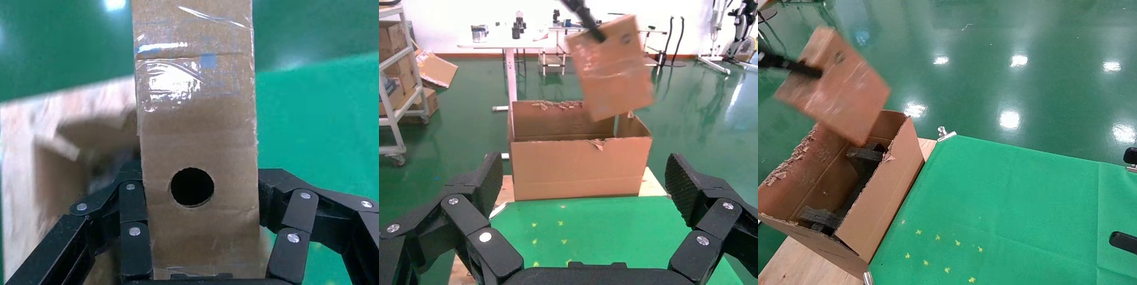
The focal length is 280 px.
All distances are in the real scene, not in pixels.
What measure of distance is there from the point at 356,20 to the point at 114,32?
22.02 inches

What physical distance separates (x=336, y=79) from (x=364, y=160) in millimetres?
186

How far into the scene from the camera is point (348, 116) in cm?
63.6

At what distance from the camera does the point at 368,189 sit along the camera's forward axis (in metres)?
0.601

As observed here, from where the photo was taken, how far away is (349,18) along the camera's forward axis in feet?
2.226

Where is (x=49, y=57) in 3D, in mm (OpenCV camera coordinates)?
(-317, -193, 614)

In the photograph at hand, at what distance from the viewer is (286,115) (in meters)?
0.623

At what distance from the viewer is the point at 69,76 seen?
0.608 meters

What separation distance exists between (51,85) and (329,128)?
2.015ft

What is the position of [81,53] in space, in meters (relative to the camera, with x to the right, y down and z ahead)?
(-0.244, -0.202, 0.620)

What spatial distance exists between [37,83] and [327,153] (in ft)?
2.115

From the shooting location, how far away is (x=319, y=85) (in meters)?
0.642

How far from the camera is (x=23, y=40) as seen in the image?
61.9cm

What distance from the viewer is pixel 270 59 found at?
0.650 metres

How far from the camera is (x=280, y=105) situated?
2.057 feet

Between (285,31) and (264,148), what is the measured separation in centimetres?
28.0

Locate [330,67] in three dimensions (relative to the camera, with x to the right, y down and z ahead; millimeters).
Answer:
(315, -169, 656)

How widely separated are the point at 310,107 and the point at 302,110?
0.059 feet
